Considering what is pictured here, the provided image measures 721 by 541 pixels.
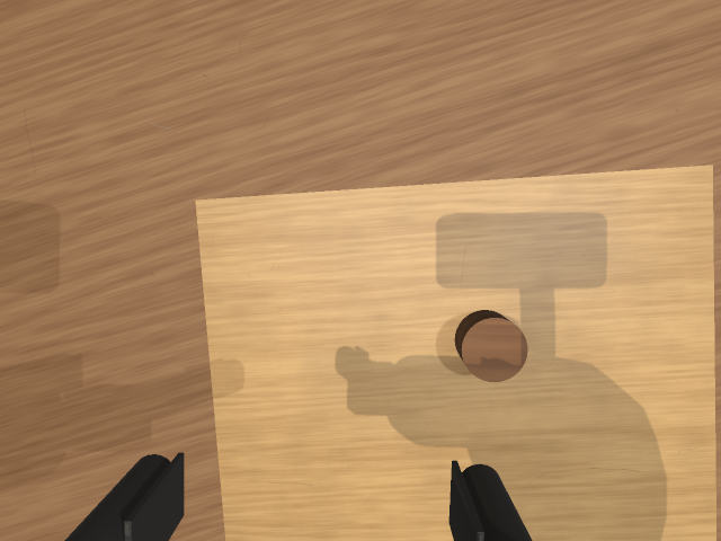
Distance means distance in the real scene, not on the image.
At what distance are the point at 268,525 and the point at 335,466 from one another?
0.200 ft

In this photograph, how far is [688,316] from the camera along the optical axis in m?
0.324

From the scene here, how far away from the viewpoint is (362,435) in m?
0.339

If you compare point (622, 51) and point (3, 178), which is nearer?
point (622, 51)

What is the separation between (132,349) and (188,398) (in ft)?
0.159

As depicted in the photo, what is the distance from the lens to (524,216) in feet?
1.061

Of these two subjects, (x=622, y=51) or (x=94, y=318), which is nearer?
(x=622, y=51)

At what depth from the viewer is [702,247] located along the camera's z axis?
0.321 metres

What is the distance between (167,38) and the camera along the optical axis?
32.3 cm

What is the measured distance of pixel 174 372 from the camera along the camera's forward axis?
341mm

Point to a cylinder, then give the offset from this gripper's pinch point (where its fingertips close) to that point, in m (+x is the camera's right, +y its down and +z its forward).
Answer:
[490,346], offset (0.086, -0.010, 0.172)

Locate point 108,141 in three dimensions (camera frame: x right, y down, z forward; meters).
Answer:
(-0.159, -0.082, 0.330)

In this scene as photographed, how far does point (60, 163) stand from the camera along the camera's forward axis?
13.09 inches

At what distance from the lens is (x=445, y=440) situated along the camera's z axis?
1.106 feet

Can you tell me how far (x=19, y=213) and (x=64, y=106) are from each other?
0.245 feet

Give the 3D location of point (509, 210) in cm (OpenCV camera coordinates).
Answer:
(9.2, -3.7, 32.3)

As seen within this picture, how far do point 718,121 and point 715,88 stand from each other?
19mm
